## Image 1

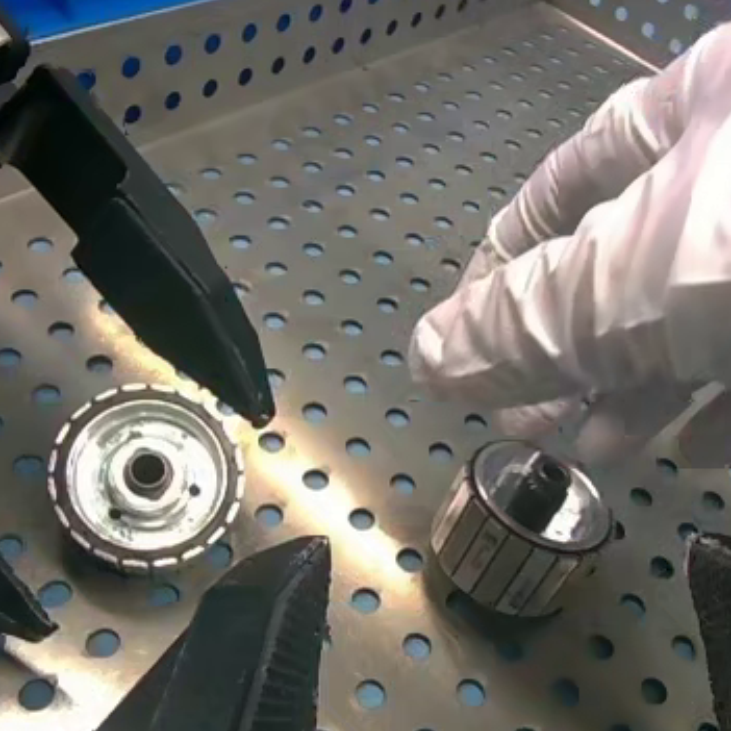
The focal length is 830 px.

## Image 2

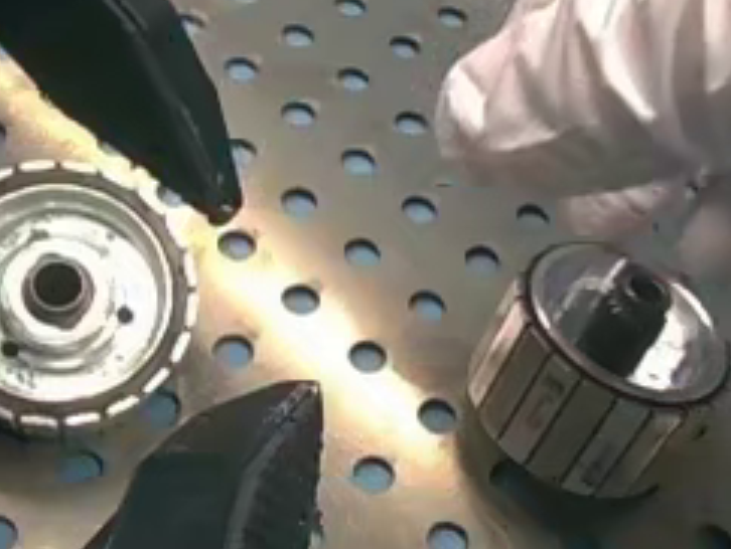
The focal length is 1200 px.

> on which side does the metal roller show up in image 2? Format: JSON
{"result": "right"}
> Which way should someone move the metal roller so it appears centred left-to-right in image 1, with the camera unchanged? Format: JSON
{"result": "left"}
